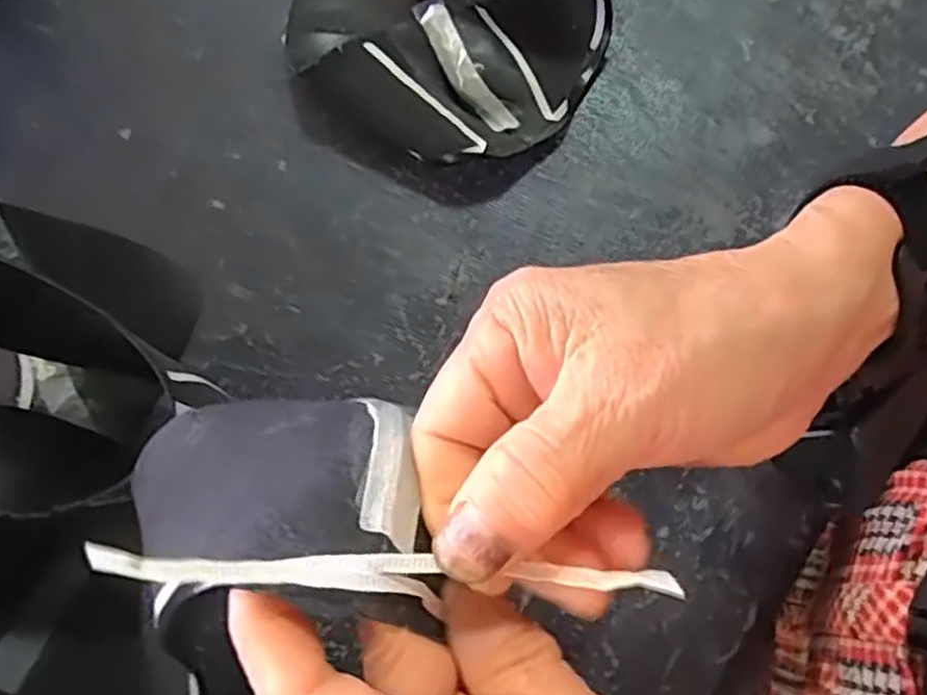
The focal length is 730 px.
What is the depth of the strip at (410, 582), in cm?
15.9
